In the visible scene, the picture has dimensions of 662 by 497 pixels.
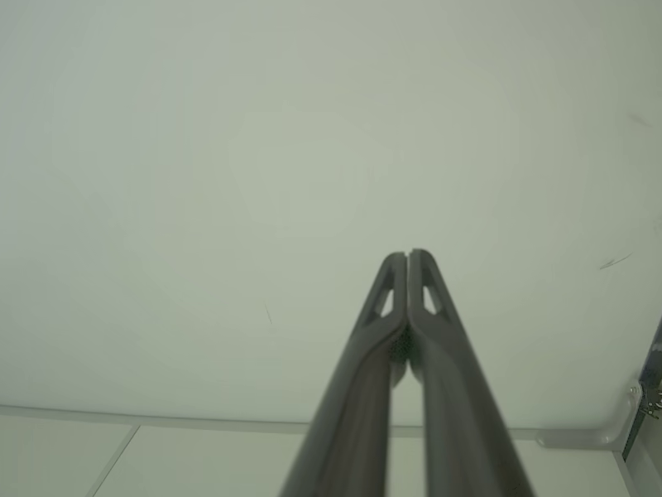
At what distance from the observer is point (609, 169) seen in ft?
2.187

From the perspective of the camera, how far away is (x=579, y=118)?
64.1cm

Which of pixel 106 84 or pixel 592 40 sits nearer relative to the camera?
pixel 592 40

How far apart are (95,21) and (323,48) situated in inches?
13.86

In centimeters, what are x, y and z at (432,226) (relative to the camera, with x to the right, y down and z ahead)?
(19.7, -4.2, 78.3)

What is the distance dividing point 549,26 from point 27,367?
4.670ft

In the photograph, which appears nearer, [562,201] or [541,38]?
[541,38]

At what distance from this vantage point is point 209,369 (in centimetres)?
104.5

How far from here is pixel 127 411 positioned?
118.6cm

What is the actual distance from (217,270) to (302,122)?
364 millimetres

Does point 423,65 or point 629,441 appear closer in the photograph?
point 423,65

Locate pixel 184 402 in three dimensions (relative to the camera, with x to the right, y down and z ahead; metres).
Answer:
(-0.392, 0.415, 1.129)

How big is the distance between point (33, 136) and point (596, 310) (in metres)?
1.141

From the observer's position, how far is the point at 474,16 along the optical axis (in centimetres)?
60.7

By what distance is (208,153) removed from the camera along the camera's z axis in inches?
30.68

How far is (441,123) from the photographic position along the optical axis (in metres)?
0.688

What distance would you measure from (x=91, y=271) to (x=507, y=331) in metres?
0.921

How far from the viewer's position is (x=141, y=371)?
1.094 meters

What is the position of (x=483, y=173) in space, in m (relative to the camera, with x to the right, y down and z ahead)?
(0.272, -0.134, 0.714)

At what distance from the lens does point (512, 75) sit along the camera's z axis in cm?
63.2

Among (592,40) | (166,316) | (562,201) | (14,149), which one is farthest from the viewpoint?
(166,316)

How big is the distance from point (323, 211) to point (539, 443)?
82.6 centimetres

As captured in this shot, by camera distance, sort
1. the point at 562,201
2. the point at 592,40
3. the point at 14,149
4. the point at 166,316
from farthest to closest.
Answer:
the point at 166,316, the point at 14,149, the point at 562,201, the point at 592,40
